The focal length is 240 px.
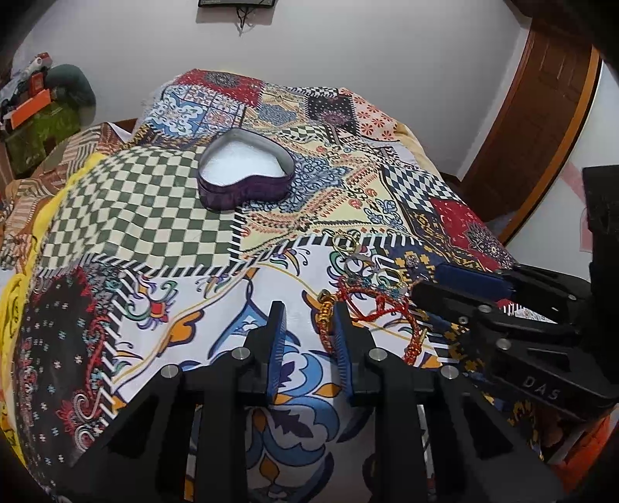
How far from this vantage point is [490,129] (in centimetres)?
142.5

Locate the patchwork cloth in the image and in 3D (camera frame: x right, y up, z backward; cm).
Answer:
(154,216), at (-15.1, 3.2, -19.4)

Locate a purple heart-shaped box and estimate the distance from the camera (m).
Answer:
(243, 176), 0.220 m

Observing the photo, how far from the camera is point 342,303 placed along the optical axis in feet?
0.389

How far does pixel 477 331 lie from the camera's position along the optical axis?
86 mm

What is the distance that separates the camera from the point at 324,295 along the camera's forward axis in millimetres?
142

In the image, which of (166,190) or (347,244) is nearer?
(347,244)

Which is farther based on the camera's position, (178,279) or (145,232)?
(145,232)

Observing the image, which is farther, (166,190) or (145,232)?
(166,190)

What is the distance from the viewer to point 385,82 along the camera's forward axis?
3.994ft

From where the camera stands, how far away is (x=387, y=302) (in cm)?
14.4

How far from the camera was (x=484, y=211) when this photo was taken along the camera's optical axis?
5.200 feet

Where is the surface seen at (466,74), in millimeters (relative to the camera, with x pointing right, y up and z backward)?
(1184, 1320, -1127)

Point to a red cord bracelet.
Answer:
[381,309]

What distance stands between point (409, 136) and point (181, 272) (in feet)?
2.374

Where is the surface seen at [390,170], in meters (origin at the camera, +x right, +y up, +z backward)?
(0.108, 0.107, -0.296)

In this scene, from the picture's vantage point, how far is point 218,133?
398 millimetres

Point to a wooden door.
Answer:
[542,115]

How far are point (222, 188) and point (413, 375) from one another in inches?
8.08

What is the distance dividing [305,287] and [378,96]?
5.308ft

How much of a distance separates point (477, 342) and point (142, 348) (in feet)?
0.601
